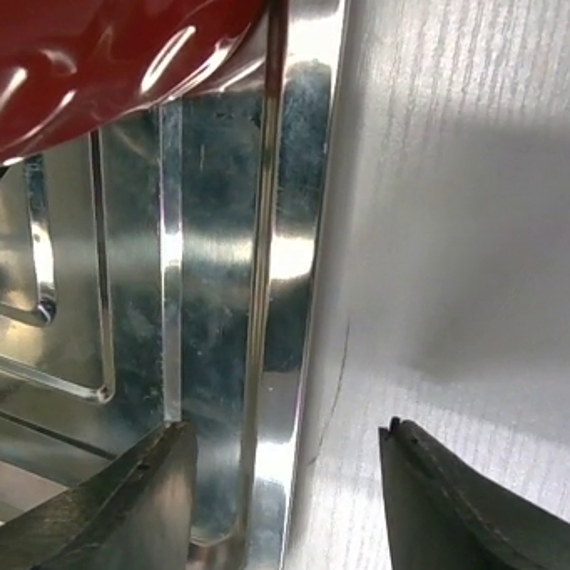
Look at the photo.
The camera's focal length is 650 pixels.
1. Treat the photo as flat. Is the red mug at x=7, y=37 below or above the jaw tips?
above
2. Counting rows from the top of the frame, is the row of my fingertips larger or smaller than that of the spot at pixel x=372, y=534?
smaller
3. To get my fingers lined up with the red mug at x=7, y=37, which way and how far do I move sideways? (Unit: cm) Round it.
left: 3
